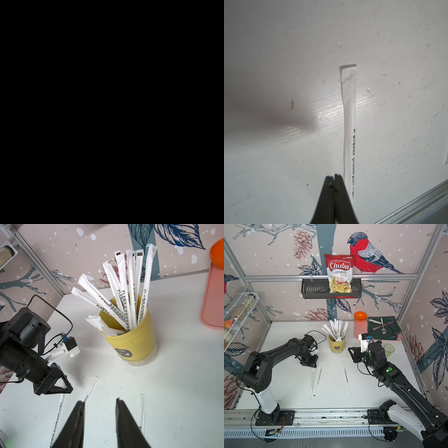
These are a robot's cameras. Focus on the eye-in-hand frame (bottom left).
Along the gripper's pointing direction, the yellow cup at pixel <136, 340> lies ahead of the fingertips by 160 mm.
Centering the tool tip on the yellow cup at pixel <136, 340> calls for a sideways translation of 73 mm right.
